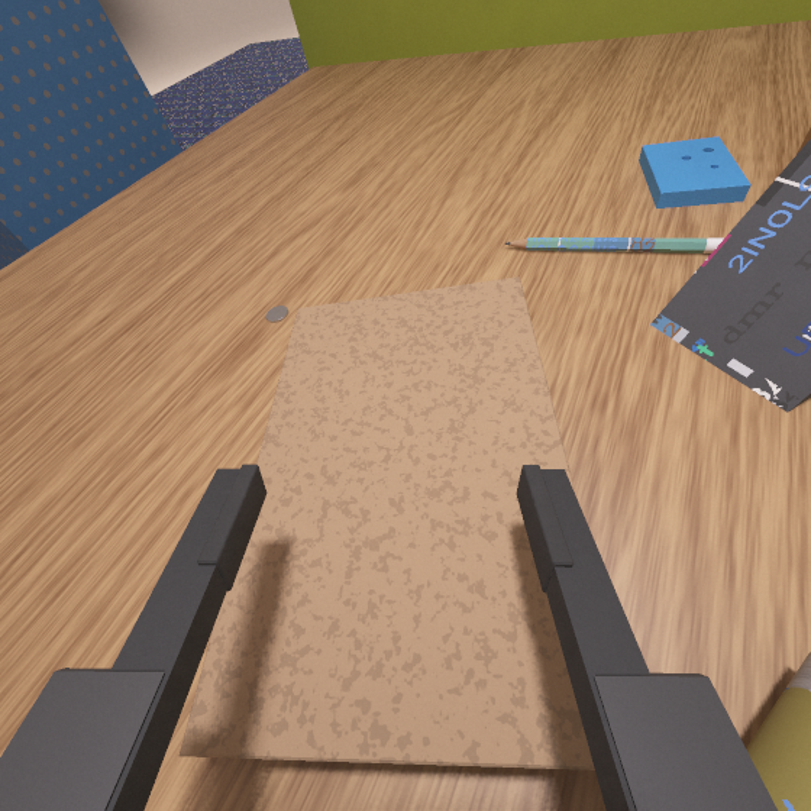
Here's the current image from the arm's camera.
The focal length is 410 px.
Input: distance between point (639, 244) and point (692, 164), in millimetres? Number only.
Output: 108
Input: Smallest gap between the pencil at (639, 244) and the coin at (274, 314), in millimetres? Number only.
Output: 176
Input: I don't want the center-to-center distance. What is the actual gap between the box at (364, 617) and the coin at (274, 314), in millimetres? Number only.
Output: 39
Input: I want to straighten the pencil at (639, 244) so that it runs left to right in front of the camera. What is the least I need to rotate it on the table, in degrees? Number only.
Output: 18
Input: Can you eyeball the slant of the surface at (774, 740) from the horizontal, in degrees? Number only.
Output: 74
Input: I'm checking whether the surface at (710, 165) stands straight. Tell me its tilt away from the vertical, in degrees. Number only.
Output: 89
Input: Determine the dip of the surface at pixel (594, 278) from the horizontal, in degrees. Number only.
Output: 0
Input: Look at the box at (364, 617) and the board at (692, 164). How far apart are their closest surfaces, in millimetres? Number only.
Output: 154
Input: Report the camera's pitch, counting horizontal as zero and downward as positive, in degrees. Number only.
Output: 51
